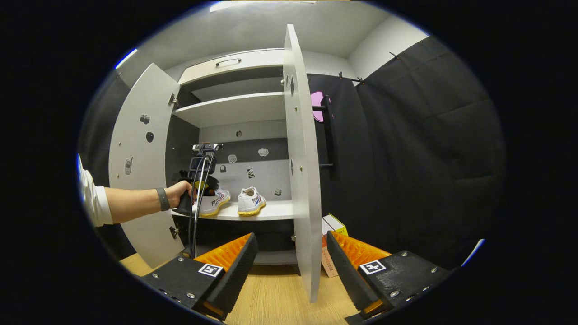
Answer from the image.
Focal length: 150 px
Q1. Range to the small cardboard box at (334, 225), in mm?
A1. 493 millimeters

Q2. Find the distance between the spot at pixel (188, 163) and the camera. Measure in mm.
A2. 593 millimeters

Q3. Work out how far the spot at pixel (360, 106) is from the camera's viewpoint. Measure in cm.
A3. 94.1 centimeters

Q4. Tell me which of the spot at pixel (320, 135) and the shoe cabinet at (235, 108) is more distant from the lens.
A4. the spot at pixel (320, 135)

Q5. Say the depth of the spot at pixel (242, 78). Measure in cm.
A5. 51.2 centimeters

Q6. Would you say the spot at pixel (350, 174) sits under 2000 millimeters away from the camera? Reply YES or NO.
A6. YES

